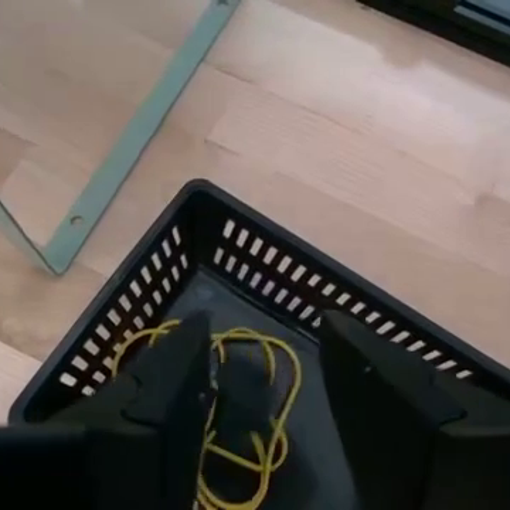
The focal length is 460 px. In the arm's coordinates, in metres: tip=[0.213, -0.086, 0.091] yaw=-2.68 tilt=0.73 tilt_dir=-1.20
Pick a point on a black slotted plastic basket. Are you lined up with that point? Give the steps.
Black slotted plastic basket: pixel (131, 319)
Spot straight below the gripper: (231, 377)
Gap right in the picture ~ -0.043 m
Gap up in the picture ~ 0.020 m
Picture right, in the arm's axes = (cos(yaw), sin(yaw)) = (cos(-2.68), sin(-2.68)) = (-0.895, -0.445)
Picture up, in the arm's axes = (-sin(yaw), cos(yaw)) = (0.445, -0.895)
Move = gap right * picture right + gap up * picture up = -0.043 * (-0.895, -0.445) + 0.020 * (0.445, -0.895) = (0.047, 0.001) m
New position = tip + move = (0.213, -0.086) + (0.047, 0.001) = (0.260, -0.085) m
Distance to move = sqrt(0.047**2 + 0.001**2) = 0.047 m
Lined up (within 0.02 m)? 0.047 >= 0.02, so no
